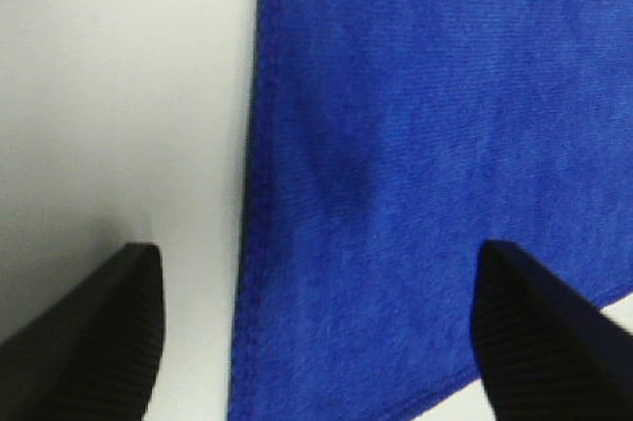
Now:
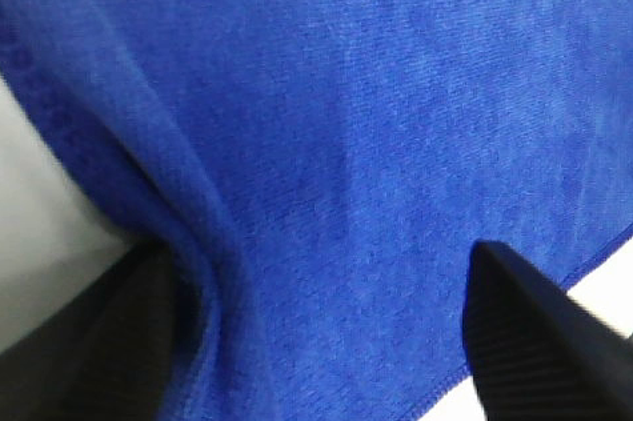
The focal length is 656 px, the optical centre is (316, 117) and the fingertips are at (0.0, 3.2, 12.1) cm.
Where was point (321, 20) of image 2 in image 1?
out of view
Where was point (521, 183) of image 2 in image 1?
[623, 173]
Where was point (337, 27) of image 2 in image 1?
[513, 2]
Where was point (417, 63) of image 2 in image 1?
[563, 46]
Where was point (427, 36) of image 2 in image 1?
[573, 25]
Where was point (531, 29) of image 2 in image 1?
out of view
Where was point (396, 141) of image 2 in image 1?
[538, 108]
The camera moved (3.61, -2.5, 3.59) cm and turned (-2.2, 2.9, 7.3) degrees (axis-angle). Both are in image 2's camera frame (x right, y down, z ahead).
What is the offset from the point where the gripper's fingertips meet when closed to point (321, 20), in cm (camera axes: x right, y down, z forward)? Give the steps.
Match in image 1: out of view, so can't triangulate
Depth ≈ 14.6 cm
Right of the camera = (x − centre x) × depth / focal length = (321 − 316) × 14.6 / 656 = 0.1 cm
Down from the camera = (y − centre y) × depth / focal length = (20 − 117) × 14.6 / 656 = -2.2 cm
Offset = (right, down, depth) − fingertips = (0.1, -2.2, 14.6) − (0.0, 3.2, 12.1) = (0.1, -5.4, 2.5) cm
If I closed now, would that point be between the fingertips? no
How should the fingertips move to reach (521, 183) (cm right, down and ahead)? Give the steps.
Match in image 1: (623, 173)
Lens distortion: small
Without the rotation = (623, 173) rotated by (2.2, -2.9, -7.3) degrees = (586, 110)
Parallax in y = 110 − 183 = -73 px
Pixels from centre = 110 − 117 = -7 px
Depth = (focal length × move down − pixels from centre × move ahead) / parallax = (656 × (-2.5) − (-7) × 3.59) / (-73) = (-1640 − (-25.13)) / (-73) = -1614.87 / (-73) = 22.1 cm
Right of the camera = (x − centre x) × depth / focal length = (521 − 316) × 22.1 / 656 = 6.9 cm
Down from the camera = (y − centre y) × depth / focal length = (183 − 117) × 22.1 / 656 = 2.2 cm
Offset = (right, down, depth) − fingertips = (6.9, 2.2, 22.1) − (0.0, 3.2, 12.1) = (6.9, -1.0, 10.0) cm
If I closed now, would that point be between the fingertips? no
